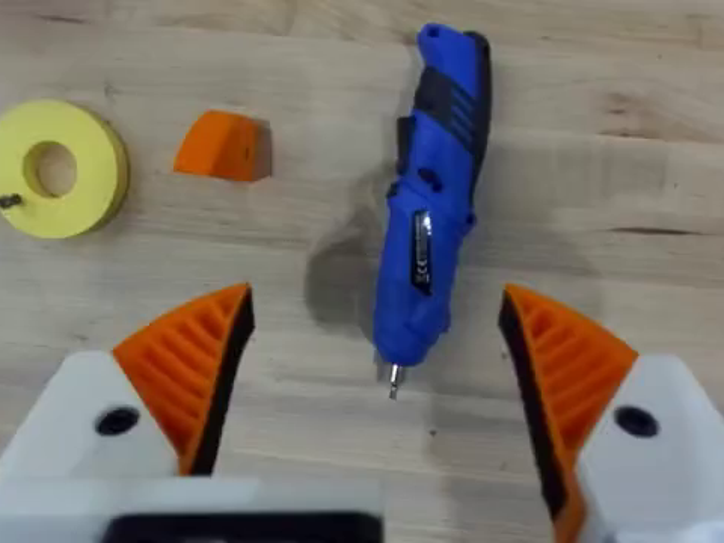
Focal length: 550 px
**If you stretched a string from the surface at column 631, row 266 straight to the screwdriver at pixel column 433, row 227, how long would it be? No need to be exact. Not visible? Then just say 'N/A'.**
The distance is about 144 mm.

